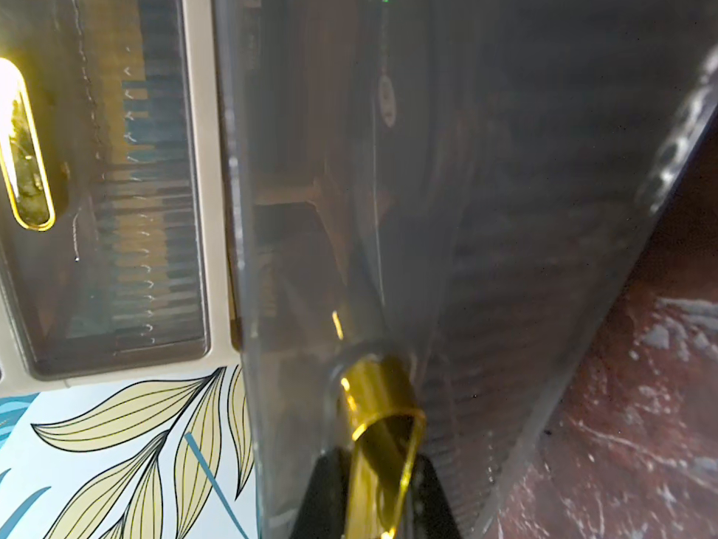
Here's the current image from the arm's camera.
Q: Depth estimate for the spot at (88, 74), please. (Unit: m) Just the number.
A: 0.149
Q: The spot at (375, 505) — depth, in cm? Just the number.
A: 9.1
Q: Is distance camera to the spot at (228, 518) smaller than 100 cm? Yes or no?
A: Yes.
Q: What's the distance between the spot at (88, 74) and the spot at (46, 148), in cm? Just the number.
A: 2.9
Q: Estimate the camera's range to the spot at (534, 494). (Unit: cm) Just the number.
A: 18.1
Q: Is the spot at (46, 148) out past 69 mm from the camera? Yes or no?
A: Yes.
